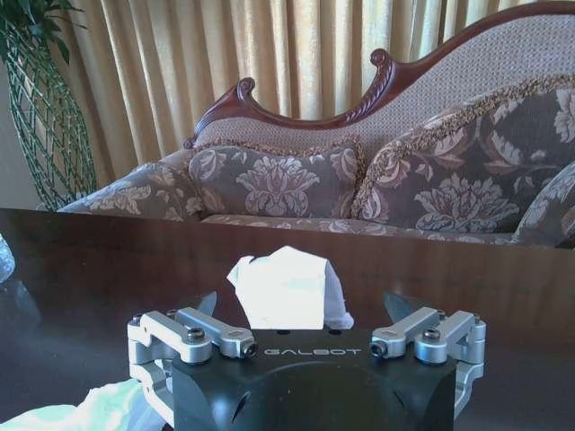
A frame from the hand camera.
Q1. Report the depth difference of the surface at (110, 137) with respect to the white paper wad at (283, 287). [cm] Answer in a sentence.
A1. The depth offset of the surface at (110, 137) relative to the white paper wad at (283, 287) is 225.3 centimetres.

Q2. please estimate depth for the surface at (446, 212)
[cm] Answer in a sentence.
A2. Looking through the camera, the surface at (446, 212) is about 115.3 centimetres away.

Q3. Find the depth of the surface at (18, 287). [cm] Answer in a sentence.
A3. The surface at (18, 287) has a depth from the camera of 32.5 centimetres.

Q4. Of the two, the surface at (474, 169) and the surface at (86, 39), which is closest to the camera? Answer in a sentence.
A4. Depth-wise, of the surface at (474, 169) and the surface at (86, 39), the nearer is the surface at (474, 169).

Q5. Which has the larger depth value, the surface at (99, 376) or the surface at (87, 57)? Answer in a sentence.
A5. Of the surface at (99, 376) and the surface at (87, 57), the camera is farther from the surface at (87, 57).

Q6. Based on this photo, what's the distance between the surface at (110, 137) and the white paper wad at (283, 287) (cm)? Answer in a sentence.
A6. As the crow flies, the surface at (110, 137) to the white paper wad at (283, 287) is 263.4 centimetres.

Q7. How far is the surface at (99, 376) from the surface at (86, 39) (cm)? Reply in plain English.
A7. Straight-line distance, the surface at (99, 376) to the surface at (86, 39): 258.2 centimetres.

